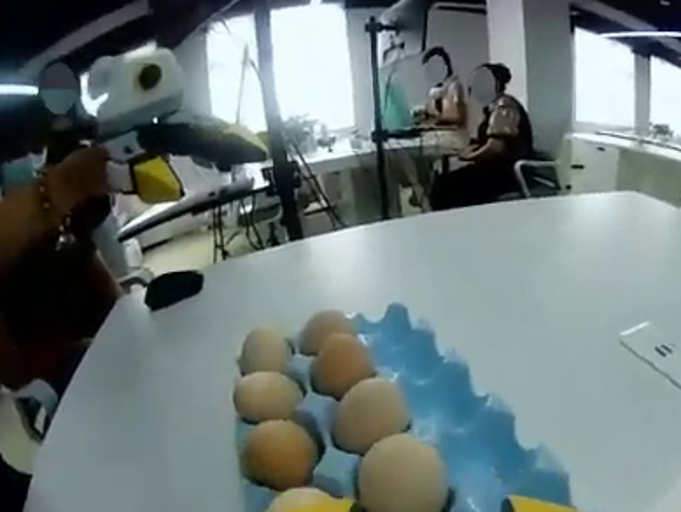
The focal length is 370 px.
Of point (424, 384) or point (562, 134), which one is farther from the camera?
point (562, 134)

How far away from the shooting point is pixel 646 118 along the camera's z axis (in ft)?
13.44

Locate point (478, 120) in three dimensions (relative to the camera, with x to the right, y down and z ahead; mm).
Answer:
(814, -896, 2116)

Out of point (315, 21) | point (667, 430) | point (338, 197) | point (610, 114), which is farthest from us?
point (610, 114)

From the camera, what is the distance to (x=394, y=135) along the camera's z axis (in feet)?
5.64

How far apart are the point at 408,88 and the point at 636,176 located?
83.43 inches

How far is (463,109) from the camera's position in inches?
84.00

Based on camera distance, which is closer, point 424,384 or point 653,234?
point 424,384

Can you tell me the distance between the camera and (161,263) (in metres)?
3.44

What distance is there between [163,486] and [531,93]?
4.24 meters

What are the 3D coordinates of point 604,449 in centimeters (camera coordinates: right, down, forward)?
(15.2, 11.0, 15.1)

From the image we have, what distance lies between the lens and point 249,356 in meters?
0.25

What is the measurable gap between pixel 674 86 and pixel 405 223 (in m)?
6.88

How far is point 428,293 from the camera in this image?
1.224 ft

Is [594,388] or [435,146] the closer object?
[594,388]

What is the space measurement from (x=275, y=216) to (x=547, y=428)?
81.42 inches

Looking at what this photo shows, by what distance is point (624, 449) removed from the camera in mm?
146

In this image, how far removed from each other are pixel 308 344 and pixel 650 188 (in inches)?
133.77

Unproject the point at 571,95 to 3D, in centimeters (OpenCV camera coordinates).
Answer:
(251.0, -205.7, 343.6)

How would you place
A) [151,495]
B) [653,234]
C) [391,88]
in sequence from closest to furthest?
[151,495] → [653,234] → [391,88]

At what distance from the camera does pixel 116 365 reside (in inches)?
14.15

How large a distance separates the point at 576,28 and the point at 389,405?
5.89 meters

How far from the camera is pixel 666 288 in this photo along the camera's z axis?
29.5 centimetres
